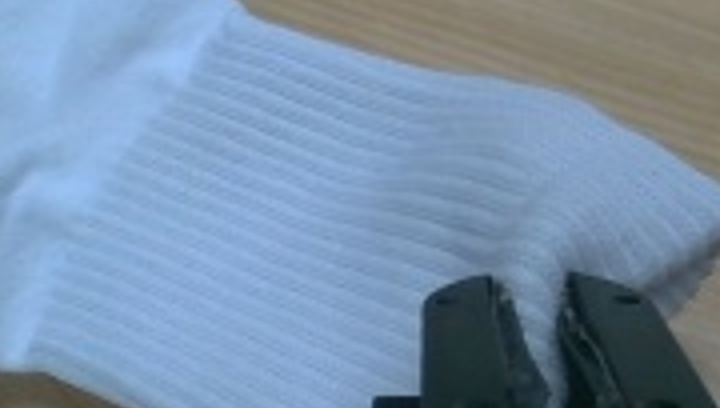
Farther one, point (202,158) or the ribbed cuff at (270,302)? point (202,158)
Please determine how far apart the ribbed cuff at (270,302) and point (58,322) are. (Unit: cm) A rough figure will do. Roughly 4 cm in a straight line.
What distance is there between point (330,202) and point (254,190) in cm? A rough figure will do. Roughly 2 cm in a straight line.
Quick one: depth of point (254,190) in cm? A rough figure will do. Depth: 15 cm.
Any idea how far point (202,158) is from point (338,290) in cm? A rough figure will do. They're about 5 cm apart.
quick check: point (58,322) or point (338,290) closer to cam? Should be point (338,290).
